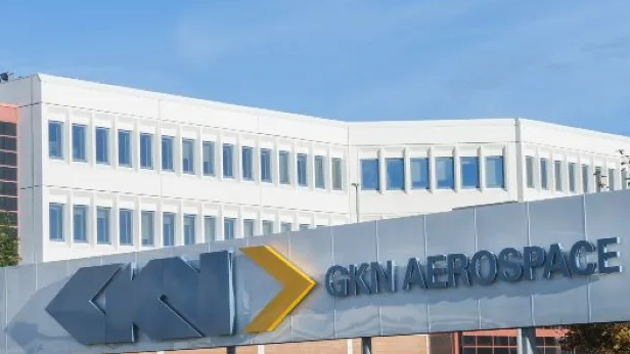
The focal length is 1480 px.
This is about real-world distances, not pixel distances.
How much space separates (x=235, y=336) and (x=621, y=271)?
10117 millimetres

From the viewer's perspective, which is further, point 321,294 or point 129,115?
point 129,115

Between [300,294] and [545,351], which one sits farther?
[545,351]

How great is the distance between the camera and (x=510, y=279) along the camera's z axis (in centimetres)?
2783

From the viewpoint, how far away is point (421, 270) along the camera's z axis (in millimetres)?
29296

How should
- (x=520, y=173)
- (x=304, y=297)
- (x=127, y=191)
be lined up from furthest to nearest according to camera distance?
(x=520, y=173) > (x=127, y=191) > (x=304, y=297)

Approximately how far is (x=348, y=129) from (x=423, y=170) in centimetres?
480

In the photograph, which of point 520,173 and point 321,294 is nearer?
point 321,294

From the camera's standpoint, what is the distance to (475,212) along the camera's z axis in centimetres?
2845

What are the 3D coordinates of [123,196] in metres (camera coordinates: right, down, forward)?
(-8.70, 0.90, 66.91)

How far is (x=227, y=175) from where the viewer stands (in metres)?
71.2

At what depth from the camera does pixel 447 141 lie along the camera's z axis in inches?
3129

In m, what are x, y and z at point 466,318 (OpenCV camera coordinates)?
(2.94, 2.74, 28.54)

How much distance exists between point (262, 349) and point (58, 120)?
44.6 ft

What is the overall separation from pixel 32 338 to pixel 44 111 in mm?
26965

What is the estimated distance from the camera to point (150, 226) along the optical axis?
68257mm

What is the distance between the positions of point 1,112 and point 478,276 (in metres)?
39.6

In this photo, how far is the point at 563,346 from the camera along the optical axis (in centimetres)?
5232

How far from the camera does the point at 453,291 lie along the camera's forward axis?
2884cm

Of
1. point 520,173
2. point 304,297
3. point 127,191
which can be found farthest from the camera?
point 520,173

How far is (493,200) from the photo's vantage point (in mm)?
79484

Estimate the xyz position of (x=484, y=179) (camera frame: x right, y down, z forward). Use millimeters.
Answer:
(9099, 141, 79574)

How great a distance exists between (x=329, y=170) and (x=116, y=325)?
41.5 metres
